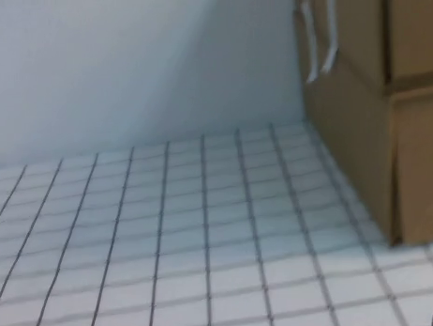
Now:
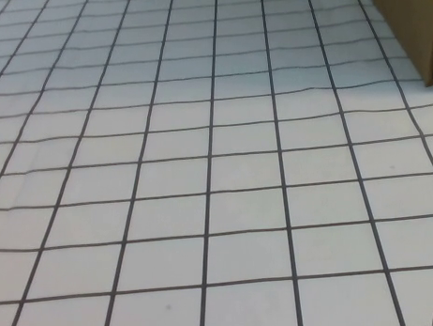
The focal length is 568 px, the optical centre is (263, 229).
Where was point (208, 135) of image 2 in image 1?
[207, 307]
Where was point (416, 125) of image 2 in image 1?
[384, 287]
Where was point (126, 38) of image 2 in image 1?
[128, 213]
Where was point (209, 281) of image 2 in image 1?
out of view
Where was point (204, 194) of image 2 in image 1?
out of view
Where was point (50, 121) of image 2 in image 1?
[67, 300]
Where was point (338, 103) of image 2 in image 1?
[316, 267]
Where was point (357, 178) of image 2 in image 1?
out of view
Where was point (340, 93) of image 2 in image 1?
[318, 257]
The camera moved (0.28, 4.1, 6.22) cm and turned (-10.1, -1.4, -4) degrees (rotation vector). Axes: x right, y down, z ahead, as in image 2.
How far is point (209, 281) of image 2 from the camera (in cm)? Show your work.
In image 1: out of view, so can't triangulate
Estimated depth: about 28.1 cm
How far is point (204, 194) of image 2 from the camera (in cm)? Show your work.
In image 1: out of view, so can't triangulate
Estimated depth: about 33.1 cm
